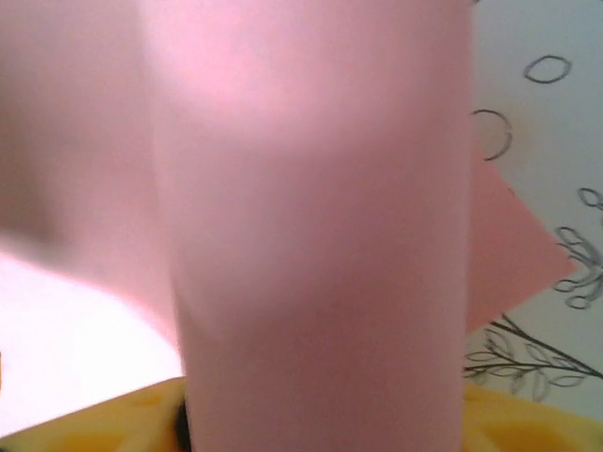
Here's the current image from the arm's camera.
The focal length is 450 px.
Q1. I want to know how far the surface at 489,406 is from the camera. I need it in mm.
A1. ~73 millimeters

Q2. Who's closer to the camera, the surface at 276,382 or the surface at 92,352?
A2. The surface at 276,382

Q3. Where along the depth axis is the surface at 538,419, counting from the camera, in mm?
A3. ~70 millimeters

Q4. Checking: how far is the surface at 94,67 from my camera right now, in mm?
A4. ~96 millimeters

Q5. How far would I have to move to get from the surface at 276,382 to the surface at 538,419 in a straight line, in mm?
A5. ~43 millimeters

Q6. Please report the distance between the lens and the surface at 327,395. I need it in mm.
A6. ~61 millimeters

